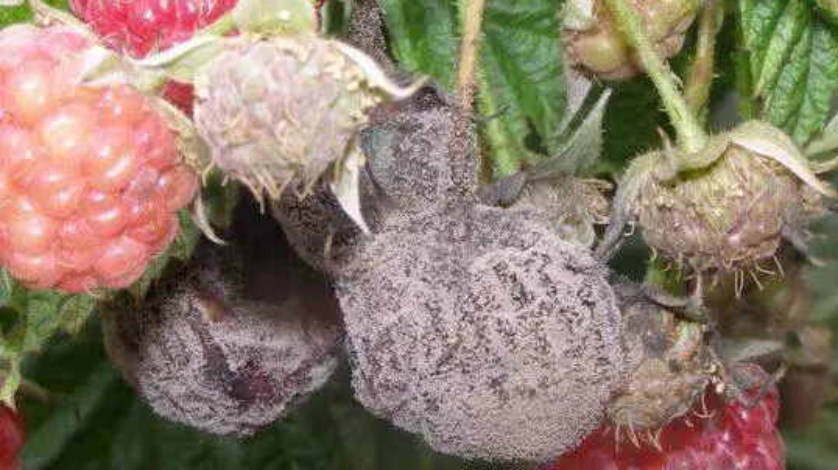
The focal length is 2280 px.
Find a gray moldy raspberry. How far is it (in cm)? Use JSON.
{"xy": [483, 333], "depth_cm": 16.8}
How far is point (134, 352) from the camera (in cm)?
19.0
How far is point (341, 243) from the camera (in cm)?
17.4
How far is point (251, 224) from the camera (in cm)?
19.2
